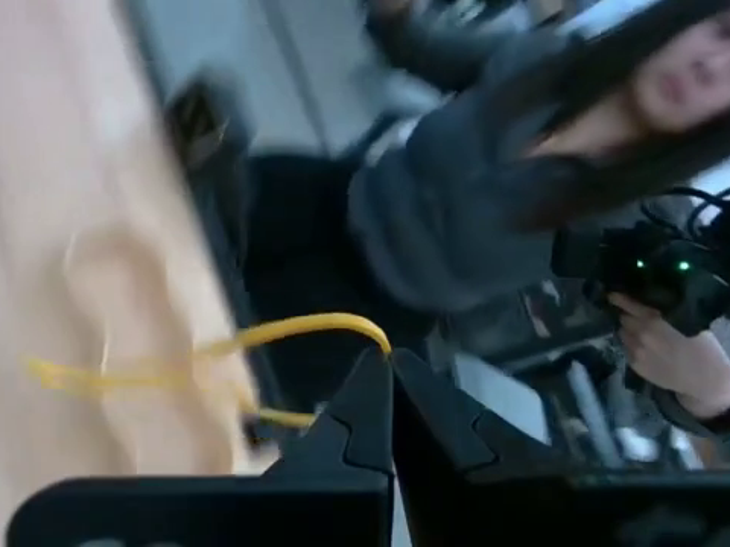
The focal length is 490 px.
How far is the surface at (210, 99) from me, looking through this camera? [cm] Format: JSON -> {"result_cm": 28.9}
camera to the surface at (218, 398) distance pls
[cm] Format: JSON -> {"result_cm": 26.8}
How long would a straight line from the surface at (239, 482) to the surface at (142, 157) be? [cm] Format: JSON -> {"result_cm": 29.3}
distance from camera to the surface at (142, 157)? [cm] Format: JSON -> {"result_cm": 28.7}
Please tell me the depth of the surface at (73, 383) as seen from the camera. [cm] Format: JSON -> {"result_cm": 21.1}
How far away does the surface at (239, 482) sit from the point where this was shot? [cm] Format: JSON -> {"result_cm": 3.5}
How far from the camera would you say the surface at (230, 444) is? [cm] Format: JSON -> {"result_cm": 26.6}
